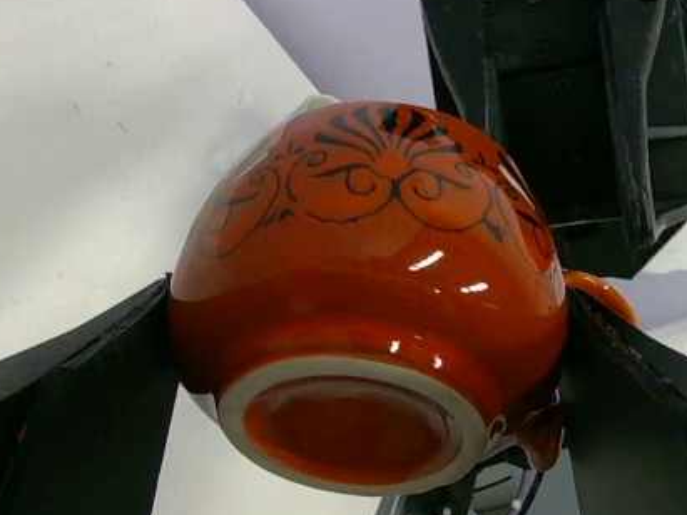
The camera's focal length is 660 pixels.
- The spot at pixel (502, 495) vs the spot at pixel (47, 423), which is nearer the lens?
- Comparing the spot at pixel (502, 495) with the spot at pixel (47, 423), the nearer to the camera is the spot at pixel (47, 423).
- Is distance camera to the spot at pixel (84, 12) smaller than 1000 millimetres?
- yep
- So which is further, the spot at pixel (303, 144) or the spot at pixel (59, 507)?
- Looking at the spot at pixel (303, 144) and the spot at pixel (59, 507), the one further back is the spot at pixel (303, 144).
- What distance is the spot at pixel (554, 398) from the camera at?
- In camera coordinates, the spot at pixel (554, 398) has a depth of 132 millimetres.
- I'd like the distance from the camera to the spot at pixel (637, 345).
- The range from the camera to the spot at pixel (637, 345) is 104 millimetres.
